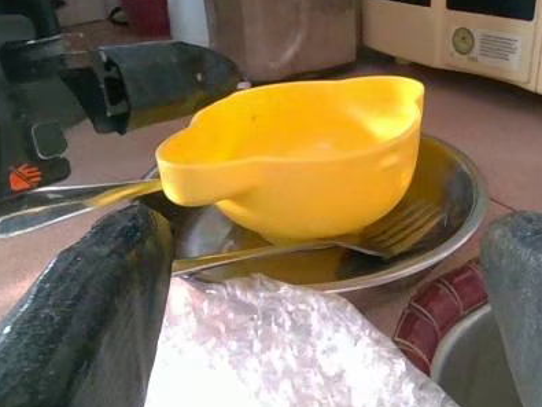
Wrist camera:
Now determine: the yellow bowl at (x=309, y=160) or the fork at (x=413, y=219), which is farther from the camera?
The fork
Is the width of the yellow bowl at (x=309, y=160) above 6 cm? Answer yes or no.
Yes
